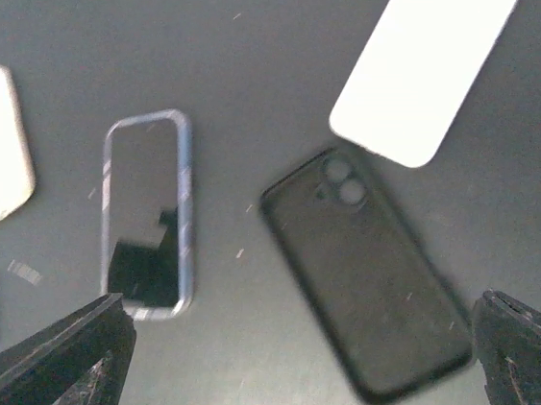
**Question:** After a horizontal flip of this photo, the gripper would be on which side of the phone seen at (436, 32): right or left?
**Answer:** right

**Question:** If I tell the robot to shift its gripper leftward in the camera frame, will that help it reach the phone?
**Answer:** no

